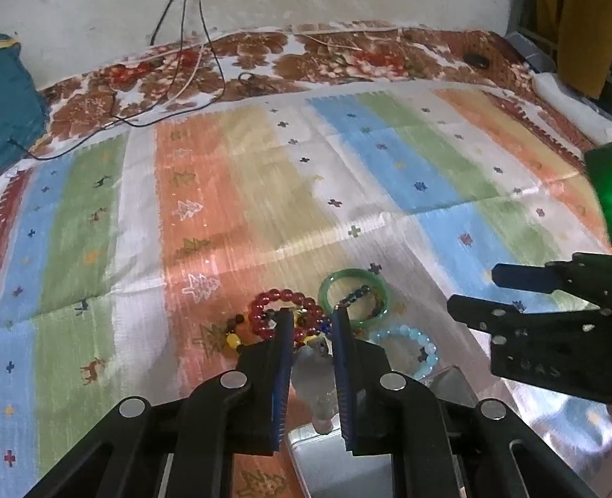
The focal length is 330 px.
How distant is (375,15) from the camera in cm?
86.4

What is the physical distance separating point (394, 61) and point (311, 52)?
235 millimetres

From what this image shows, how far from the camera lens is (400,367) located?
293 millimetres

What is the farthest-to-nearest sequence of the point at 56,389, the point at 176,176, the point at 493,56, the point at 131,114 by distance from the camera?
1. the point at 493,56
2. the point at 131,114
3. the point at 176,176
4. the point at 56,389

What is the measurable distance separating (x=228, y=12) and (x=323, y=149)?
62.0cm

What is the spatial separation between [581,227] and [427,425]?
0.58 meters

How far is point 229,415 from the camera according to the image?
69 mm

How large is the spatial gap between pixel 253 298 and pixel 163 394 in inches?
5.40

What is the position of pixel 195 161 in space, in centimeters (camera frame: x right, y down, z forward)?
(-17.6, -13.8, 49.1)

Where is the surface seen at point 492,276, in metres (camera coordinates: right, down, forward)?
(0.140, 0.021, 0.220)

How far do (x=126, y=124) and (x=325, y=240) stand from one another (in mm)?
503

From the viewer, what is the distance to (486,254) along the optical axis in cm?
38.3

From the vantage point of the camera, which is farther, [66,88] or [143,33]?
[143,33]

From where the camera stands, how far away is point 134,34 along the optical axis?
2.297 ft

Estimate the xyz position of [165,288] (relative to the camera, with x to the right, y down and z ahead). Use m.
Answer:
(-0.155, 0.044, 0.339)

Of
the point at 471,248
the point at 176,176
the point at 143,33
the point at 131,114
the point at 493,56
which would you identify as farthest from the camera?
the point at 493,56

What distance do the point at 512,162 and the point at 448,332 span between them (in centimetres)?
42.2

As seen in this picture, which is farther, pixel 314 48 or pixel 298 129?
pixel 314 48

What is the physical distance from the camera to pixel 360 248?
38.3cm

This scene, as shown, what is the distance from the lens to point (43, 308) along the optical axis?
0.30 metres

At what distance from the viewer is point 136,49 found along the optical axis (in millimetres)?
737

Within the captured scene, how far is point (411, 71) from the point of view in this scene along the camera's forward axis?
788 mm
